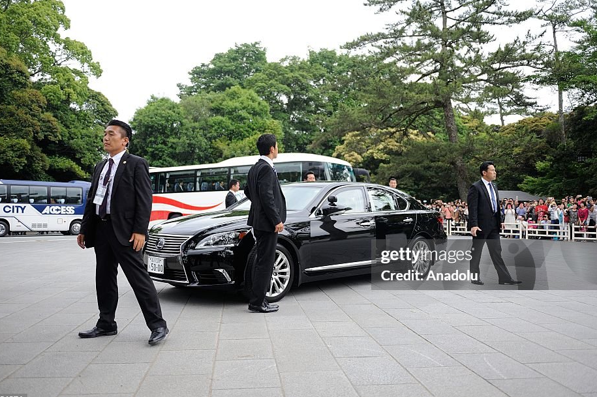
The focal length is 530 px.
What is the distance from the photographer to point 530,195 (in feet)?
122

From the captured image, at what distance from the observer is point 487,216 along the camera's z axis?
7914mm

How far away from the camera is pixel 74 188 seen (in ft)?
93.3

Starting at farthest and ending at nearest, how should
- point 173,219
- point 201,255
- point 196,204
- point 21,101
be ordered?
1. point 21,101
2. point 196,204
3. point 173,219
4. point 201,255

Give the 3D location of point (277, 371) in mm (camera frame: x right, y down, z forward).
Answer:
(-151, 1258, 3840)

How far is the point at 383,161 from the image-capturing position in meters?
45.4

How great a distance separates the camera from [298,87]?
53186mm

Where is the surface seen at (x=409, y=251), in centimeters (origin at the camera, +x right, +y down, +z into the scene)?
(179, 86, 850)

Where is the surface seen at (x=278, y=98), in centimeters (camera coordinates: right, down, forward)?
(-205, -1013, 5330)

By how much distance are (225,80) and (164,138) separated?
20163 millimetres

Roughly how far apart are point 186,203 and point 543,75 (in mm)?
18582

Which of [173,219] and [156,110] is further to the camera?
[156,110]

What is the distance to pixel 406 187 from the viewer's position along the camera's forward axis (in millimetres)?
41748

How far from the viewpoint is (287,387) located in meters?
3.50

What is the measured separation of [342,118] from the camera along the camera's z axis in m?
29.5

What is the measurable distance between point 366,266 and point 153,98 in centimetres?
4929

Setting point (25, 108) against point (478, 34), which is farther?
point (25, 108)

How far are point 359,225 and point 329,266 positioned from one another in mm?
875

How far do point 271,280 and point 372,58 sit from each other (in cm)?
2397

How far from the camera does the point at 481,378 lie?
3695 mm

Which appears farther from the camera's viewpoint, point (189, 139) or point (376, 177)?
point (189, 139)

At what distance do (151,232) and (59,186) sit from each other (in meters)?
23.6

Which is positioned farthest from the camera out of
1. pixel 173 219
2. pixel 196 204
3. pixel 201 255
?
pixel 196 204
